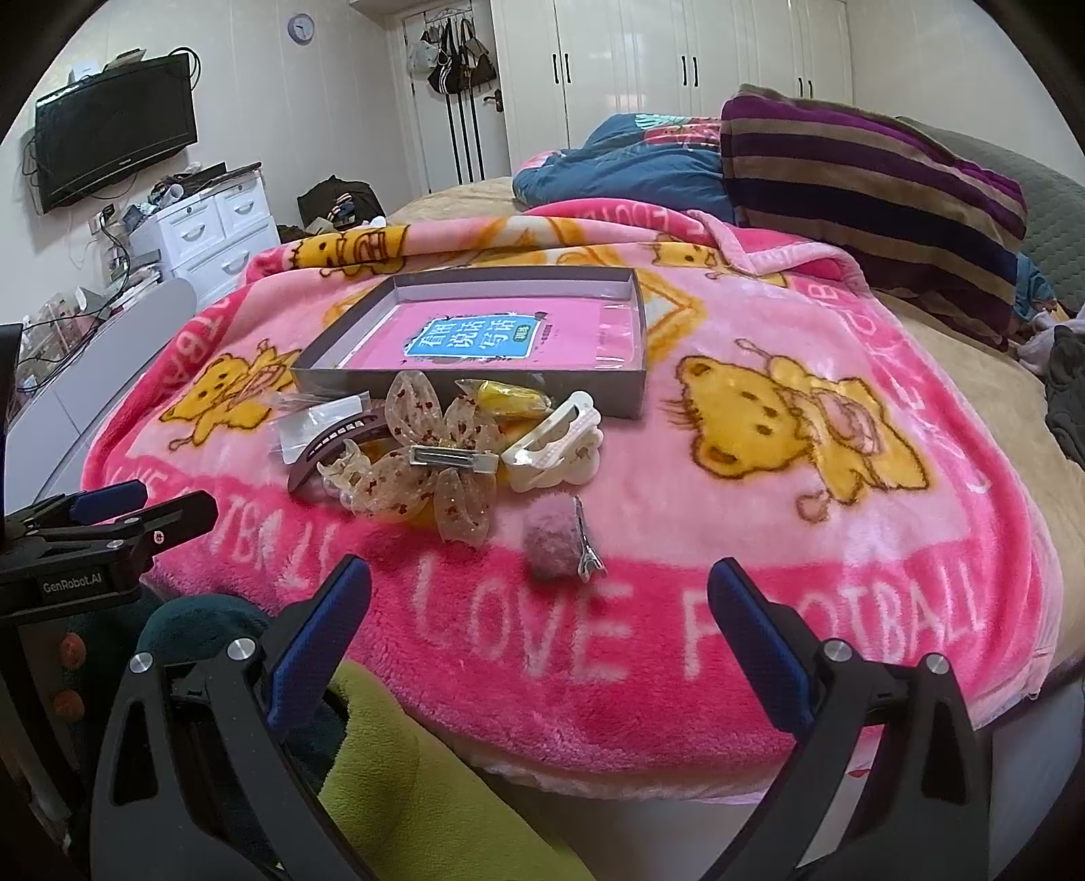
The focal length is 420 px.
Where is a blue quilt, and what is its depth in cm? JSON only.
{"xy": [625, 163], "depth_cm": 62.1}
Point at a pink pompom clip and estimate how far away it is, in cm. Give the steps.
Location: (551, 541)
Edge pixels: (540, 497), (570, 578)
Size in the image = sqrt((570 - 540)^2 + (578 - 497)^2) = 86 px
Actual size ≈ 4.4 cm
Depth = focal length * actual size / size in the image = 420 * 4.4 / 86 = 21.5 cm
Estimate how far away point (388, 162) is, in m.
2.48
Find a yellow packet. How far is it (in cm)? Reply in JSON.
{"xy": [504, 400], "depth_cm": 24.7}
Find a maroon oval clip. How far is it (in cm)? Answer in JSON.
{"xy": [317, 454], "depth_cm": 25.8}
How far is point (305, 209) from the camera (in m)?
1.78
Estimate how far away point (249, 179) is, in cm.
107.2
